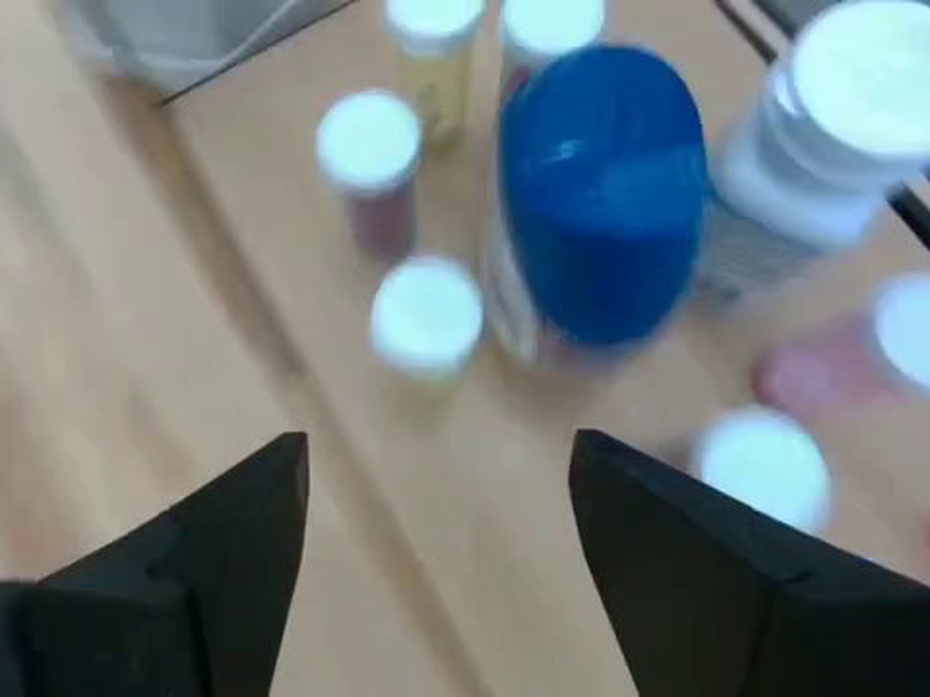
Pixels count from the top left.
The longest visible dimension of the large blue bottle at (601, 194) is 2.5 inches.
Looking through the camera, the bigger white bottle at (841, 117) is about 5.0 inches away.
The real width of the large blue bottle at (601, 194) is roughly 1.5 inches.
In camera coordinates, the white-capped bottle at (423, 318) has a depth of 5.9 inches.
